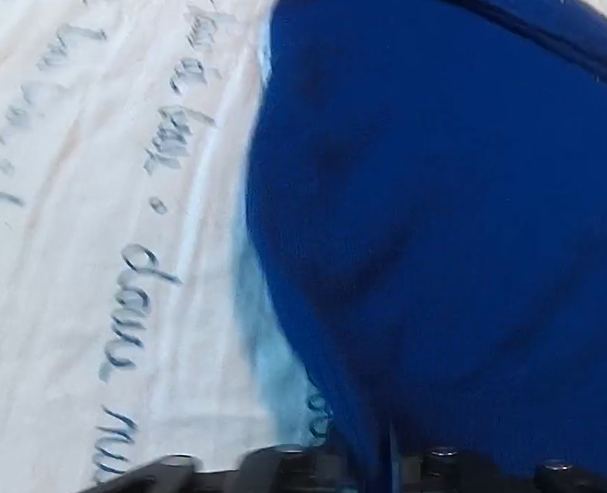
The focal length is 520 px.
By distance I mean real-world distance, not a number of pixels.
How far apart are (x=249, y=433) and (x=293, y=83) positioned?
0.500 ft

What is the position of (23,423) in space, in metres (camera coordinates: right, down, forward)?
(-0.082, 0.047, 0.127)

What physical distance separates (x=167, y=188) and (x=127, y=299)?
0.151 feet

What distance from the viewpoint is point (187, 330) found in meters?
0.16

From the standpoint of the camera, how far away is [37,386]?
135 mm

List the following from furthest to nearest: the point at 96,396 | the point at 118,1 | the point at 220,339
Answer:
the point at 118,1
the point at 220,339
the point at 96,396

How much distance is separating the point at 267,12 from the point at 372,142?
107 mm

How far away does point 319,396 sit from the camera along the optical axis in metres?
0.16

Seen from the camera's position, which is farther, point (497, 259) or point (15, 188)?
point (497, 259)

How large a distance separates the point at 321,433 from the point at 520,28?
346mm

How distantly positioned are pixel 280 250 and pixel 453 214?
0.275 feet

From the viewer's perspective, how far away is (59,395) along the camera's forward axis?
13.5 centimetres

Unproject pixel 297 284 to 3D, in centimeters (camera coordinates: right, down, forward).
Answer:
(-0.2, 1.2, 17.3)

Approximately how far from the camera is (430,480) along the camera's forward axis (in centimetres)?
9.3

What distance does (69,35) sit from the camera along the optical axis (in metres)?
0.21

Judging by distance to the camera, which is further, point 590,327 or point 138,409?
point 590,327

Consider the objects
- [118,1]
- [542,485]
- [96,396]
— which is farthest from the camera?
[118,1]

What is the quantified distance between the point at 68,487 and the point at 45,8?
219mm

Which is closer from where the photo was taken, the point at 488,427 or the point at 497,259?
the point at 488,427

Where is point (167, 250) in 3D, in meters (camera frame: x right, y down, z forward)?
(-0.046, 0.001, 0.172)

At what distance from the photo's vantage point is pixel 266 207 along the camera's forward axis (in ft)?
0.61

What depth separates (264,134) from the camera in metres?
0.20

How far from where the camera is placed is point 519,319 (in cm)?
19.7
